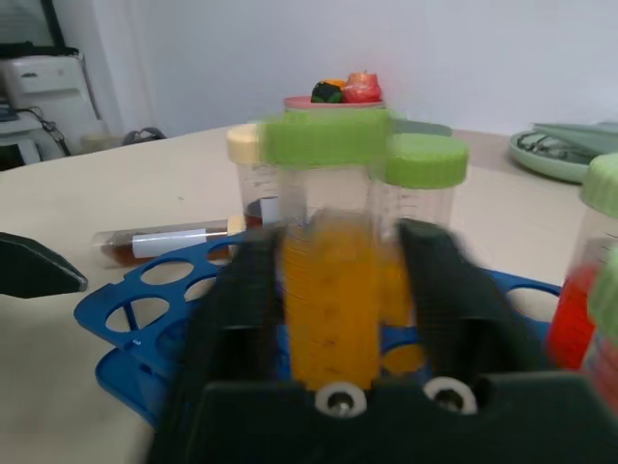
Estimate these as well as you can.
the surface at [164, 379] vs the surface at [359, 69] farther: The surface at [359, 69]
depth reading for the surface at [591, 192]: 0.12 m
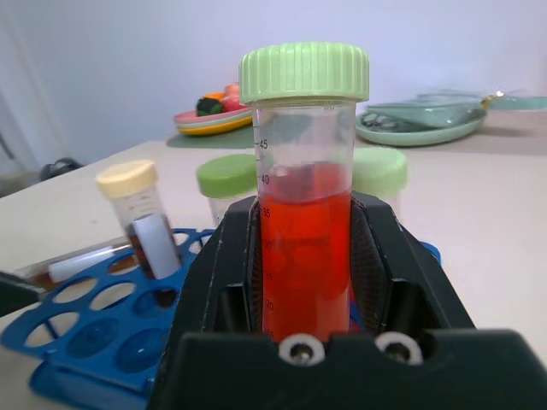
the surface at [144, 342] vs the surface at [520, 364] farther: The surface at [144, 342]
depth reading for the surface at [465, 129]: 0.47 m
